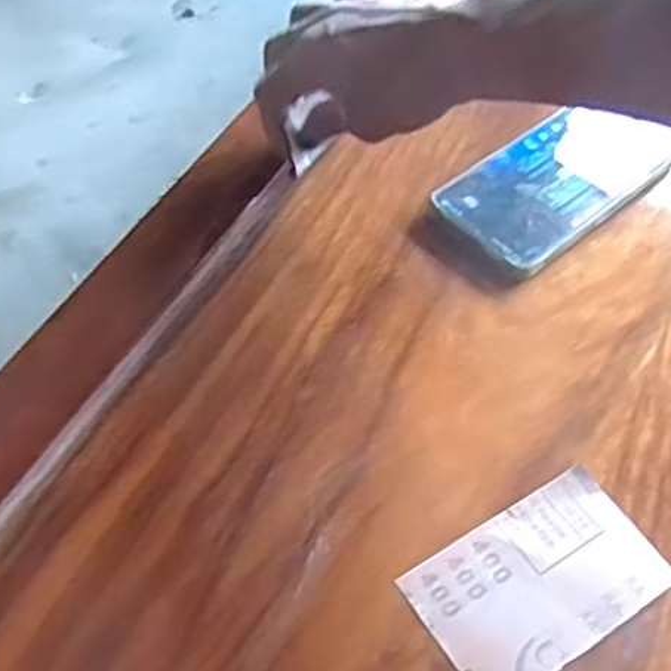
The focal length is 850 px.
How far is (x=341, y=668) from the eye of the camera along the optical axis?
1.166 feet

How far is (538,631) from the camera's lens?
0.37 metres

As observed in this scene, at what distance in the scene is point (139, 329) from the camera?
0.47 metres

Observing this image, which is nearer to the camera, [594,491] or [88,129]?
[594,491]

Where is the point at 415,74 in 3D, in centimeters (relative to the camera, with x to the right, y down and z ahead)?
(4.0, -12.8, 43.2)

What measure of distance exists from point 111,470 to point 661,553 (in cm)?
26.5

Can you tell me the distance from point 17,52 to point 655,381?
803mm

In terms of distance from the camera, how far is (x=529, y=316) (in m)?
0.48

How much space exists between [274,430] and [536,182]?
23.1 centimetres

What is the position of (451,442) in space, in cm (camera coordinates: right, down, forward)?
(5.8, 5.4, 42.5)

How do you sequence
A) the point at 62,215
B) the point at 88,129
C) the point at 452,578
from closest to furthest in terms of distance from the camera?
the point at 452,578
the point at 62,215
the point at 88,129

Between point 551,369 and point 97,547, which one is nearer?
point 97,547

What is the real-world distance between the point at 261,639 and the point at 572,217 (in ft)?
1.00

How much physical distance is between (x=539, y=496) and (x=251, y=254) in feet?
0.70

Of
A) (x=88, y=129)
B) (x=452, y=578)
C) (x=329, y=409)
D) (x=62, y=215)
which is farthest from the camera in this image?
(x=88, y=129)

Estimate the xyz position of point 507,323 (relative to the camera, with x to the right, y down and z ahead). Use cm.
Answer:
(9.6, -0.6, 47.3)

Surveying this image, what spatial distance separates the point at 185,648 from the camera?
14.12 inches

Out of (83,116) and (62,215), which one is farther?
(83,116)

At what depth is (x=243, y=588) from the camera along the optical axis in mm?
374

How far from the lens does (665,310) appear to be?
1.586 feet

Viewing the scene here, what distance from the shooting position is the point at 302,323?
466 mm

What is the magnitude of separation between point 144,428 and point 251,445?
2.09 inches

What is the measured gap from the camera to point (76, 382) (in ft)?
1.47
